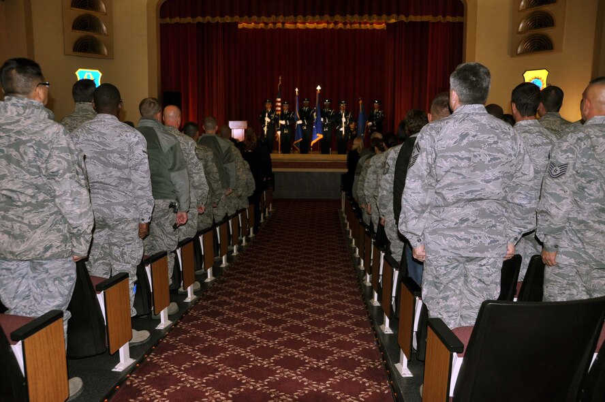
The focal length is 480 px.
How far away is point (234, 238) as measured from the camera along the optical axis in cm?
572

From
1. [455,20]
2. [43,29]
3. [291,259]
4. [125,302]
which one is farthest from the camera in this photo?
[455,20]

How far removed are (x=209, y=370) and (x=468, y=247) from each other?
1.68 m

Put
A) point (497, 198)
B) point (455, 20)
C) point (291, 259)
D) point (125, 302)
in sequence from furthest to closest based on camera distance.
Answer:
1. point (455, 20)
2. point (291, 259)
3. point (125, 302)
4. point (497, 198)

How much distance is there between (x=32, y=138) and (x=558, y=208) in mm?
2461

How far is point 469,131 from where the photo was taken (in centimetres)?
206

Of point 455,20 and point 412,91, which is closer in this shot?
point 455,20

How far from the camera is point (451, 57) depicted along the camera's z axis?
1240 cm

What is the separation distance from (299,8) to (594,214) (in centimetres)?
960

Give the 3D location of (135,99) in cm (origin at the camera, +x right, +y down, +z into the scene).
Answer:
(-361, -220, 1041)

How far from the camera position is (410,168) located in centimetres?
218

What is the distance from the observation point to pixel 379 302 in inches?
165

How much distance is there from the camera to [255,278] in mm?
4965

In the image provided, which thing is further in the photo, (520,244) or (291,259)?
(291,259)

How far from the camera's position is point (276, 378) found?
2.76 m

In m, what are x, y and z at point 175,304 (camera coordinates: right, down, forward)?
(-1.04, 0.84, 3.93)

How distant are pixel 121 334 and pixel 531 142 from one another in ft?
8.88

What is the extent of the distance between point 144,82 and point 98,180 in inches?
322

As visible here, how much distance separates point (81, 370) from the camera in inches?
111

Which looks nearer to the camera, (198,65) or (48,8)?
(48,8)

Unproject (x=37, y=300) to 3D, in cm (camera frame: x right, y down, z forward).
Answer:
(-123, 46, 224)

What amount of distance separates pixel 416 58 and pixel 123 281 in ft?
40.5

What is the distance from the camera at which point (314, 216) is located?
9.04 m
